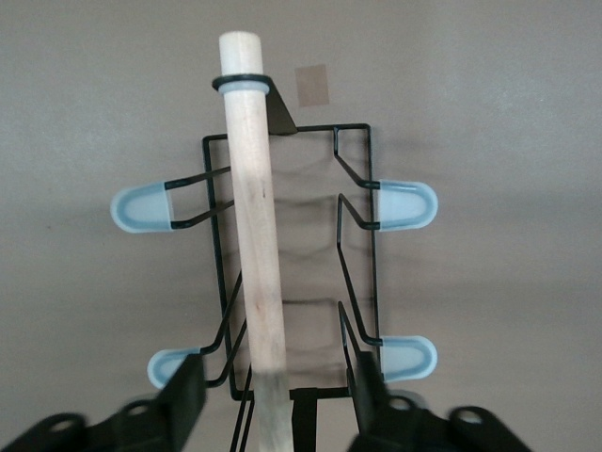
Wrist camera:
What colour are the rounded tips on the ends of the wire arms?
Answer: The rounded tips are light blue.
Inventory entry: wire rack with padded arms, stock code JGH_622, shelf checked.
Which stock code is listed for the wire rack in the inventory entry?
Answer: Stock code JGH_622
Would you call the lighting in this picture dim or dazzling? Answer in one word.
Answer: Dim
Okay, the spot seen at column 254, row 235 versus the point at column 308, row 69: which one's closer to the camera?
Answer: spot seen at column 254, row 235
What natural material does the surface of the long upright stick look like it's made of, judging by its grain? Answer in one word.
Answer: Wood
